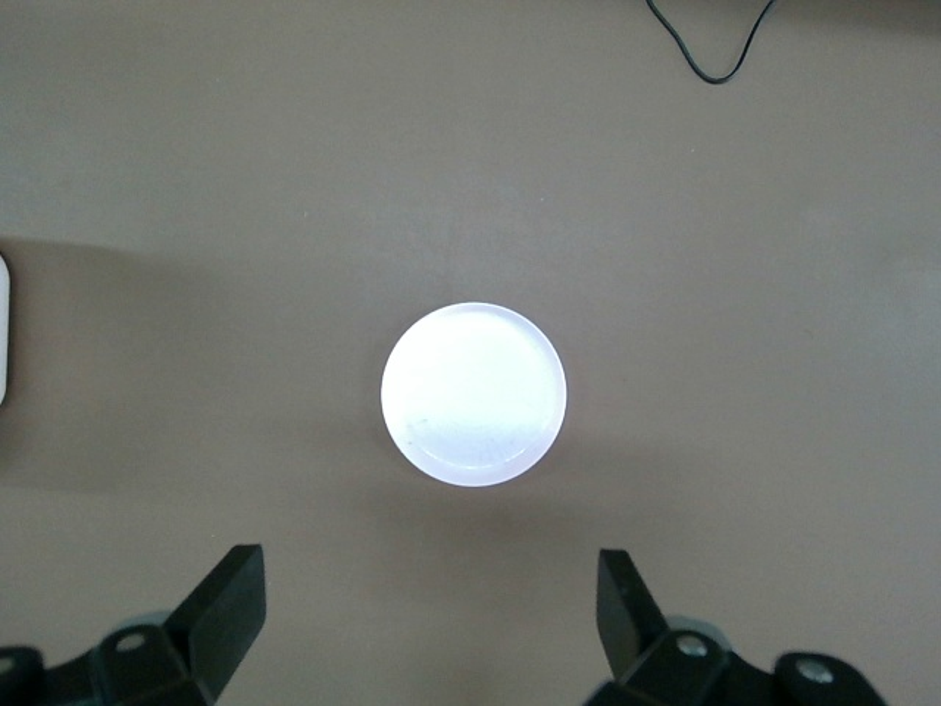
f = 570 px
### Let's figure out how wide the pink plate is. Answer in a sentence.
The pink plate has a width of 7.3 inches.

